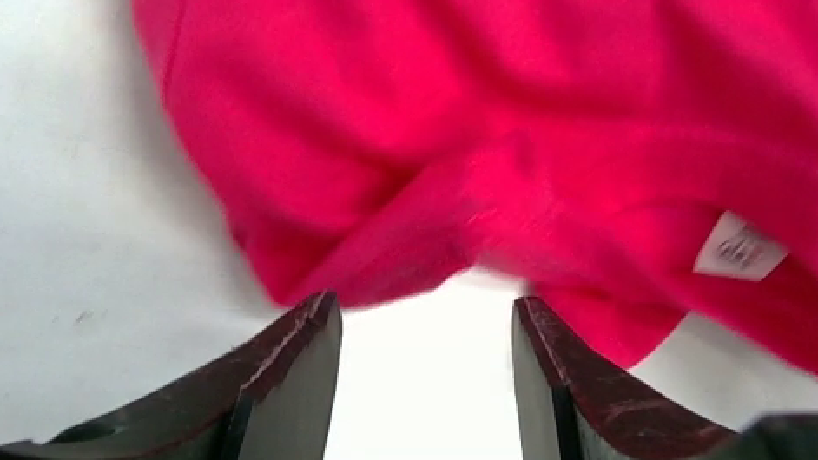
### Approach-axis distance from fingertips to the red cloth at (x=521, y=42), please. I need it in cm. Answer in a sentence.
Measured along the approach axis, the fingertips are short of the red cloth at (x=521, y=42) by 6.6 centimeters.

### How much left-right adjustment before the fingers are lined up with the red cloth at (x=521, y=42)? I need it in cm. Answer in a sentence.
In the left-right direction, the red cloth at (x=521, y=42) is displaced from the claw by 2.3 centimeters right.

